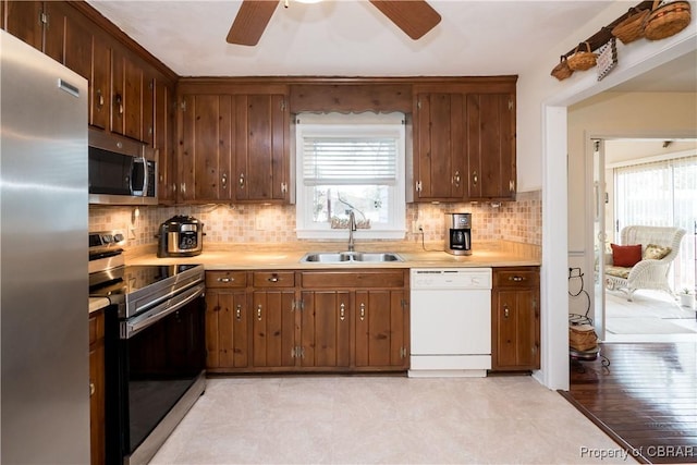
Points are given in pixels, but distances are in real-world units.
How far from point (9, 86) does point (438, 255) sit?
2.90 metres

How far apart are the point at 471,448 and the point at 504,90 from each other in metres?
2.75

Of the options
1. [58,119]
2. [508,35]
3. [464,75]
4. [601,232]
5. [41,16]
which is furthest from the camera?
[601,232]

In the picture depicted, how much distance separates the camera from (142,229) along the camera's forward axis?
3.15 meters

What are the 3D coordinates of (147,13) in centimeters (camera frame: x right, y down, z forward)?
(-116, -126, 217)

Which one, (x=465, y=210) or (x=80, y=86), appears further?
(x=465, y=210)

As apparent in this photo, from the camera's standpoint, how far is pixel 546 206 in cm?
277

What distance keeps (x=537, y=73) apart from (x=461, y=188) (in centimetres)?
104

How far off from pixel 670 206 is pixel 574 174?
3.20 meters

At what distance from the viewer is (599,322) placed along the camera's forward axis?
382 centimetres

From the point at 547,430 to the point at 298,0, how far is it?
260 centimetres

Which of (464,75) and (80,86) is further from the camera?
(464,75)

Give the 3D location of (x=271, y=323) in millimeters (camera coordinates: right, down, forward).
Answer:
(-589, 702, 2877)

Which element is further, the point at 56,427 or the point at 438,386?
the point at 438,386

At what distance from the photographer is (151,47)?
2.61 m

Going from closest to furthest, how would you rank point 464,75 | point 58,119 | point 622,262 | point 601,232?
point 58,119, point 464,75, point 601,232, point 622,262

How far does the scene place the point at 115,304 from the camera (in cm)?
173

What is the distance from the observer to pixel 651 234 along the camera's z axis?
5652 mm

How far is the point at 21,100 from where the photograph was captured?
99cm

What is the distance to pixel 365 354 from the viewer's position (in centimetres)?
289

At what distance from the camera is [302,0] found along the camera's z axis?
4.86 feet

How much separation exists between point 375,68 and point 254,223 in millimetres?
1733

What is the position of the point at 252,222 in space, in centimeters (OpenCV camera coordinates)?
(-91, -9, 352)
